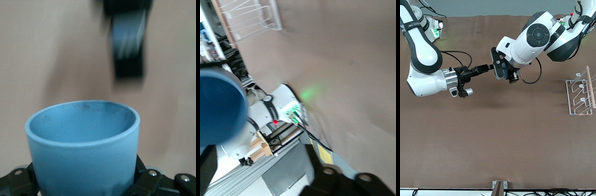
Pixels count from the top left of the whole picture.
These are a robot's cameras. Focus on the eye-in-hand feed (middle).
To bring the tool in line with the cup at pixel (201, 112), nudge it left.
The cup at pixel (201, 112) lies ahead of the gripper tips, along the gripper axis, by 2 in.
